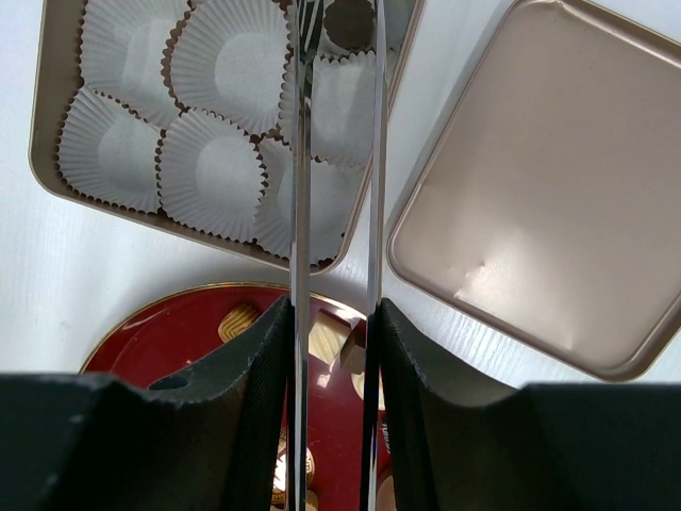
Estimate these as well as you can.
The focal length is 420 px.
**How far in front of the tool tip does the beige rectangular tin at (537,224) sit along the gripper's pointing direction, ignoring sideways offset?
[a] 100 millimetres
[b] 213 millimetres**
[a]

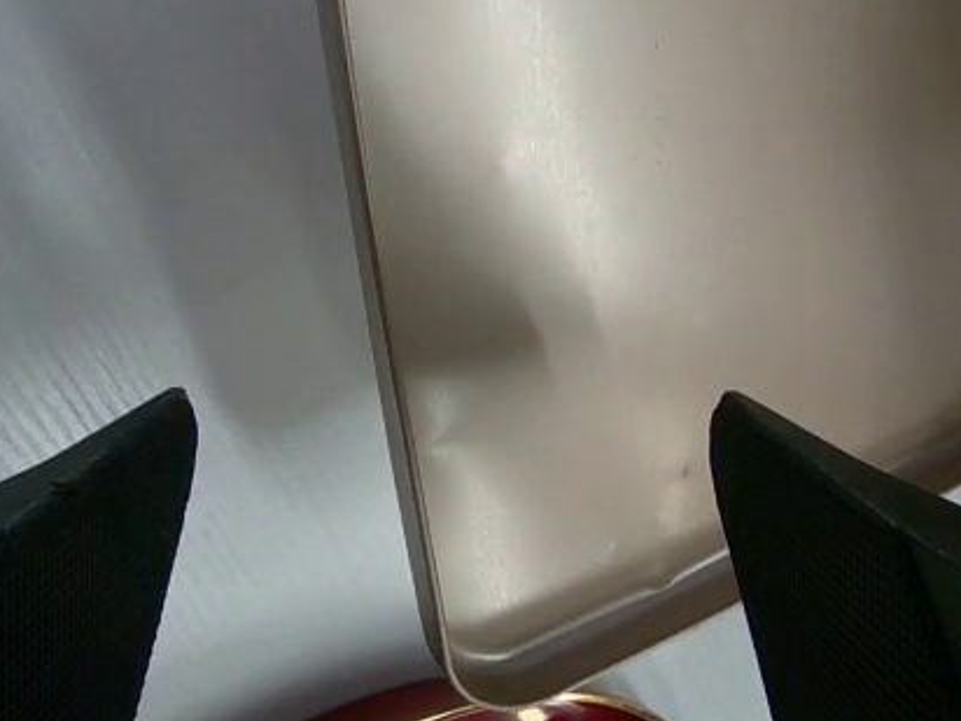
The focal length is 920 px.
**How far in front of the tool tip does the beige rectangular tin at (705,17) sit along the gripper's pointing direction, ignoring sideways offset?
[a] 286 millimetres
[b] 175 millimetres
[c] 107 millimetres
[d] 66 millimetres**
[d]

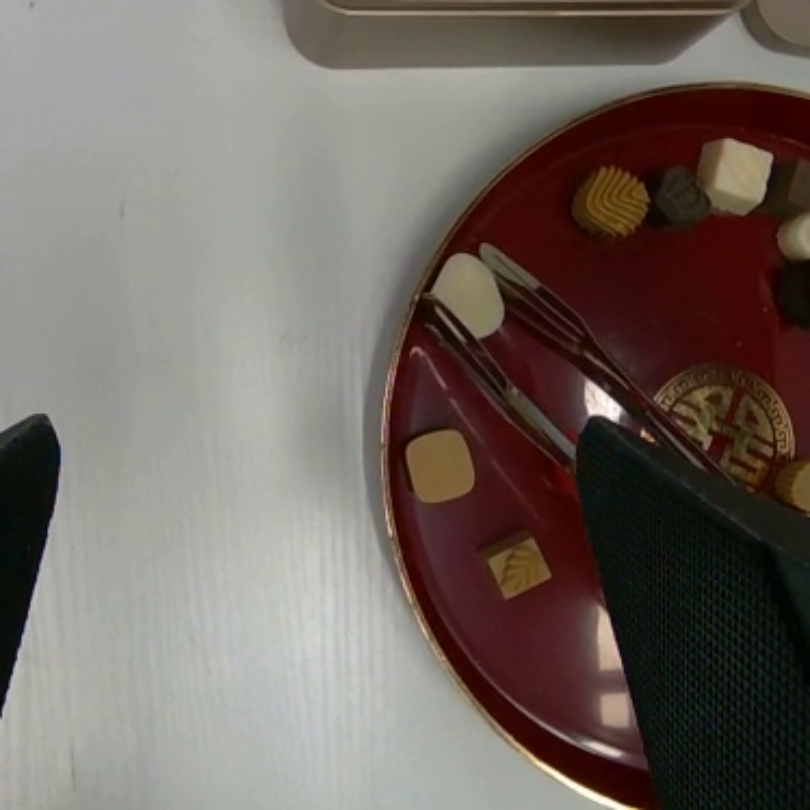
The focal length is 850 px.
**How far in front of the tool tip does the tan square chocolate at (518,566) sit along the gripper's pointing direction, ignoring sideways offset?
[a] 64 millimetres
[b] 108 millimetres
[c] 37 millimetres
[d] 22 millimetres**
[a]

